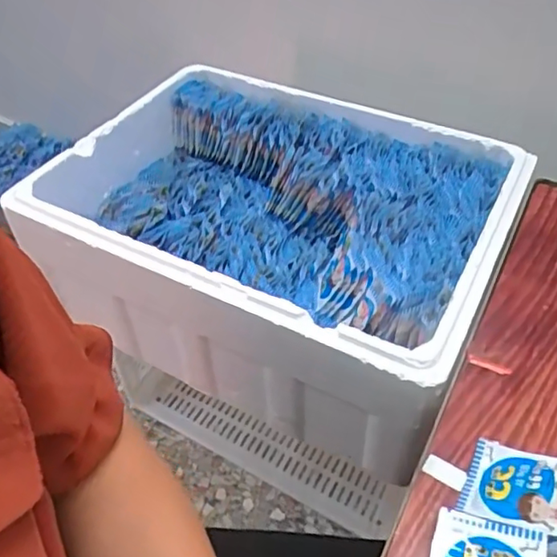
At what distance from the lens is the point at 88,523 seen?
13.71 inches

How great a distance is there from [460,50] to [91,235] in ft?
1.480

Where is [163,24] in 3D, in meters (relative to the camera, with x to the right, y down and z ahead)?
(-0.194, -0.427, 0.935)

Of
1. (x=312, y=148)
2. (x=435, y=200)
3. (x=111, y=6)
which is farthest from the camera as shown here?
(x=111, y=6)

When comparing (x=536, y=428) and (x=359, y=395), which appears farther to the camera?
(x=359, y=395)

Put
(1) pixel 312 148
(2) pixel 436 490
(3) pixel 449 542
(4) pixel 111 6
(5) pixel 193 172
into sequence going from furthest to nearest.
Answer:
(4) pixel 111 6, (5) pixel 193 172, (1) pixel 312 148, (2) pixel 436 490, (3) pixel 449 542

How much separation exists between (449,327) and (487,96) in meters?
0.316

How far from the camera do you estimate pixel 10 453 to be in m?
0.228

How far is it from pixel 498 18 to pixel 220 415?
0.953 metres

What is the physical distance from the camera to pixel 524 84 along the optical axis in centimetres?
63.0

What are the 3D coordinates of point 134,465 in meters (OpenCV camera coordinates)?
(-0.090, 0.116, 0.363)

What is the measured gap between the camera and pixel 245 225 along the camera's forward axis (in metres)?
0.830

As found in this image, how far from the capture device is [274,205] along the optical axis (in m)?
0.844

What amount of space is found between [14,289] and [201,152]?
2.400ft

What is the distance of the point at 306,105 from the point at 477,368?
1.649 ft

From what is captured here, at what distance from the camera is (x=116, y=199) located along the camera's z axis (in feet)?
2.734

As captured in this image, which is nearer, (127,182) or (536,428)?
(536,428)

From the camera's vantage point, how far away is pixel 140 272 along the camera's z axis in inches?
25.02

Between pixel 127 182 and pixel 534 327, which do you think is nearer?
pixel 534 327

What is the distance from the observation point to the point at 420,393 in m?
0.524

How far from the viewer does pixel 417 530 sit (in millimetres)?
433

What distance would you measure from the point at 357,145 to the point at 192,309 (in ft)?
1.130

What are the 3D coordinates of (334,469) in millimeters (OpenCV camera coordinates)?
(106, 363, 1104)
